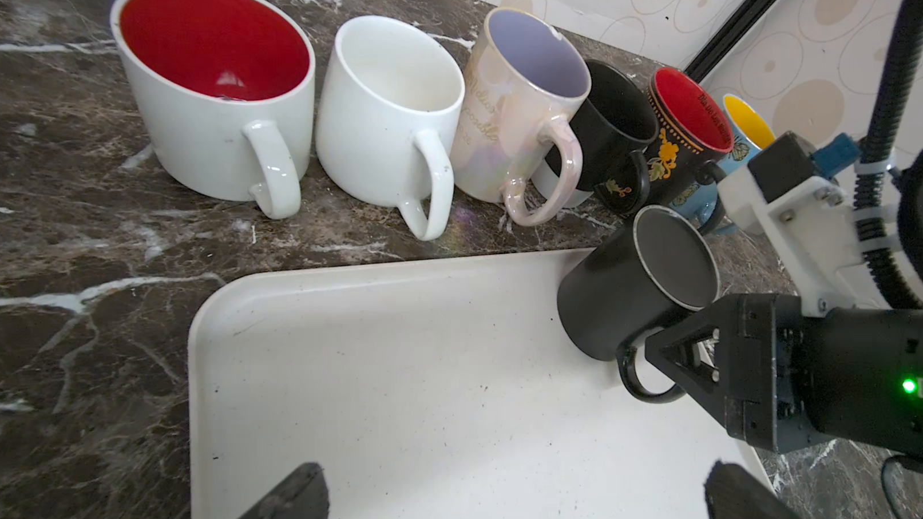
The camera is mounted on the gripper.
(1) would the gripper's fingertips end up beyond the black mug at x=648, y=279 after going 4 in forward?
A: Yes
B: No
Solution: B
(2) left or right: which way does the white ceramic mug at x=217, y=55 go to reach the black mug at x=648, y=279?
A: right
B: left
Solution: A
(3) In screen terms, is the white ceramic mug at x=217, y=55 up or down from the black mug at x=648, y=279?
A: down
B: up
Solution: B
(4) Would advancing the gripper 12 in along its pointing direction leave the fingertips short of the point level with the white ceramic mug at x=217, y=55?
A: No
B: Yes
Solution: A
